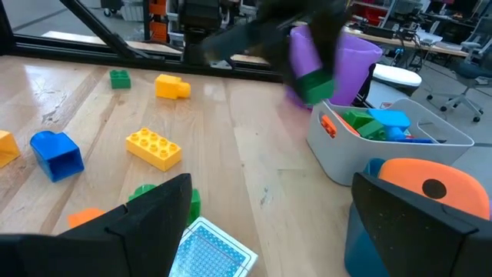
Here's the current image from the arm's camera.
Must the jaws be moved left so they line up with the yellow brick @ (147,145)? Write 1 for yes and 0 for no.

1

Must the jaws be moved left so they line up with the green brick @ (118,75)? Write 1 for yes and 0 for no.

1

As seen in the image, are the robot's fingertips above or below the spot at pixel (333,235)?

above

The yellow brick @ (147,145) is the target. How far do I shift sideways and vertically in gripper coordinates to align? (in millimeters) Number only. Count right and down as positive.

[-132, 58]

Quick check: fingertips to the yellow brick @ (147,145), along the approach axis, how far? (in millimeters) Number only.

185

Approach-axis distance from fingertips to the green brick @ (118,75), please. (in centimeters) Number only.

35.6

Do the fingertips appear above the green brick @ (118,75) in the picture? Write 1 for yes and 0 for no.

0

